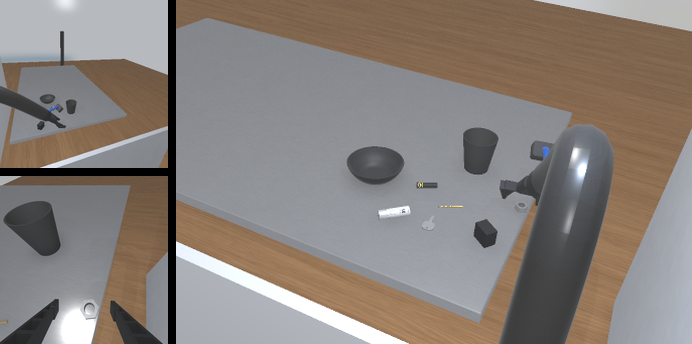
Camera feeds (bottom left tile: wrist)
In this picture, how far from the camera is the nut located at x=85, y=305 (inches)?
Looks like 5.8 inches.

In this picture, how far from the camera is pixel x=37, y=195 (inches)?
Looks like 19.4 inches.

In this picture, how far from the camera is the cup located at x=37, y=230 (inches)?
Looks like 6.6 inches.

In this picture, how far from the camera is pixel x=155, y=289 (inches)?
Looks like 27.5 inches.

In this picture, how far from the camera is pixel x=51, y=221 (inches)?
Looks like 7.2 inches.

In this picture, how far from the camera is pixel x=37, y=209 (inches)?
Looks like 8.4 inches.

